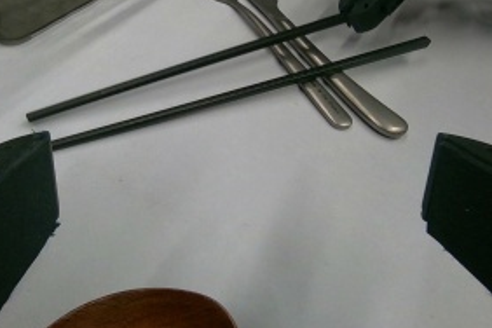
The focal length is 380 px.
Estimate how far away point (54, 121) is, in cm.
17.9
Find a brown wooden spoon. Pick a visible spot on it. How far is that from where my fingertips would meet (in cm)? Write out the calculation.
Where the fingertips would meet: pixel (240, 142), depth ≈ 11.2 cm
Brown wooden spoon: pixel (152, 307), depth ≈ 11.5 cm
Forward = object depth − fingertip depth = 11.5 − 11.2 = 0.3 cm
Right of the fingertips ≈ -2.6 cm
Down from the fingertips ≈ 5.1 cm
Straight-line distance = √(forward² + right² + down²) = √(0.3² + (-2.6)² + 5.1²) = 5.7 cm
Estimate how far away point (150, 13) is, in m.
0.252
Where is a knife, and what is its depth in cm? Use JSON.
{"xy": [374, 112], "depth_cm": 20.4}
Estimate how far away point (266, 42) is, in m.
0.224
